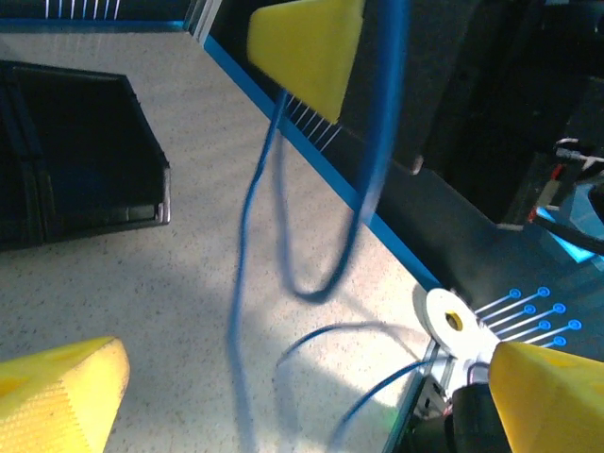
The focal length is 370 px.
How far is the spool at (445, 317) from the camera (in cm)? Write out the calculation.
Real size ≈ 12.9 cm
Endpoints: (426, 298), (479, 351)
Size in the image = √((479 − 426)² + (351 − 298)²) = 75 px
Distance = focal length × real size / size in the image = 370 × 12.9 / 75 = 63.6 cm
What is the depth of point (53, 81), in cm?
38.6
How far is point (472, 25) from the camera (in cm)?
10.6
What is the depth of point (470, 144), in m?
0.122
